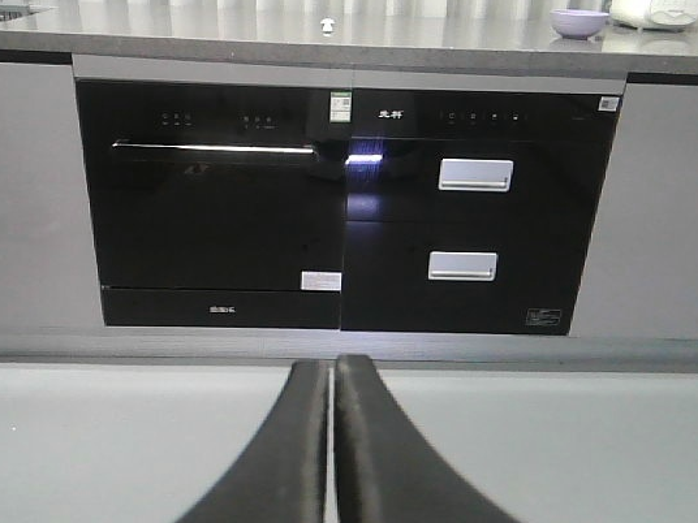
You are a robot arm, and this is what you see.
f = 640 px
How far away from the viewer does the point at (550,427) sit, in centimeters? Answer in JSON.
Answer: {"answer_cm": 154.3}
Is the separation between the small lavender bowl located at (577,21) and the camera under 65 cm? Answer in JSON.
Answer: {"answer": false}
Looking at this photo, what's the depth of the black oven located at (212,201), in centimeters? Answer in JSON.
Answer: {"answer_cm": 147.5}
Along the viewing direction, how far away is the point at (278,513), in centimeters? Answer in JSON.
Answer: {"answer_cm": 7.2}
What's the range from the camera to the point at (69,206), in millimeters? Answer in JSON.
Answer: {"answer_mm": 1455}
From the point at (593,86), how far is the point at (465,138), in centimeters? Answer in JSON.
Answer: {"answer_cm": 28.4}
